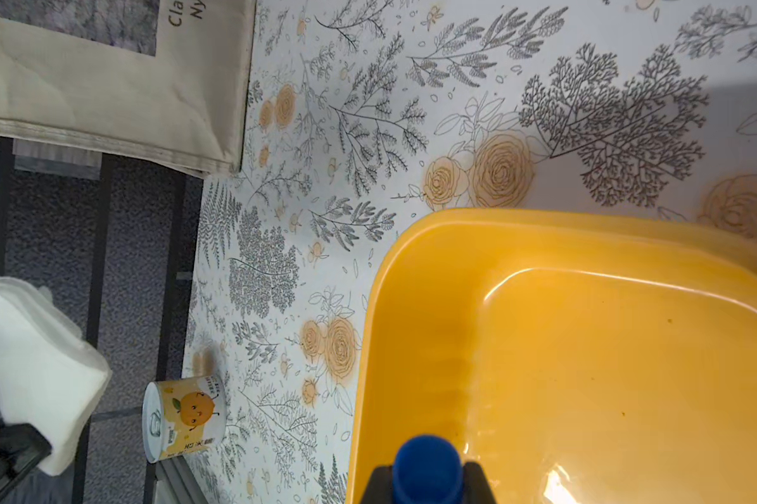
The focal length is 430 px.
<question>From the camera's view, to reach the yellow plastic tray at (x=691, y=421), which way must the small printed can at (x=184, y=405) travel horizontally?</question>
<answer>Right</answer>
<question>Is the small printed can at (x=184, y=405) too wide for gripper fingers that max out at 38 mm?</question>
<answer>Yep</answer>
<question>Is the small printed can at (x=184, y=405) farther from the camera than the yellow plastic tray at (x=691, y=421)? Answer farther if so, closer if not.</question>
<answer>Farther</answer>
